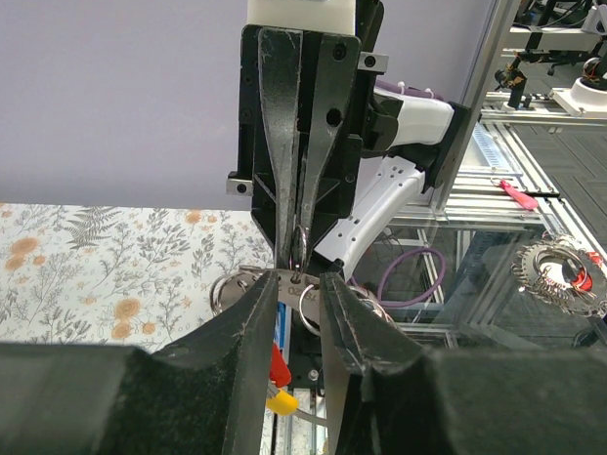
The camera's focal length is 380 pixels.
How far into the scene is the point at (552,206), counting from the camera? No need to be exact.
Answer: 81 cm
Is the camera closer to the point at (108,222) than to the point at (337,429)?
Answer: nope
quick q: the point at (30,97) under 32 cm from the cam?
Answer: nope
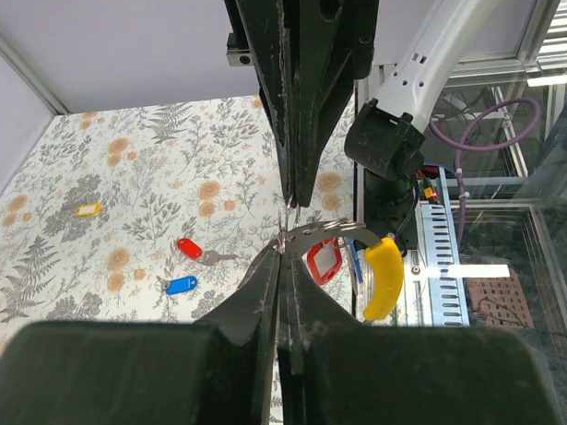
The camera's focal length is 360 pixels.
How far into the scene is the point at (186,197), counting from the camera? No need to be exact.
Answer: 61 cm
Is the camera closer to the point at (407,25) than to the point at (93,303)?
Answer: nope
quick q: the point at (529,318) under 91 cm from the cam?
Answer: yep
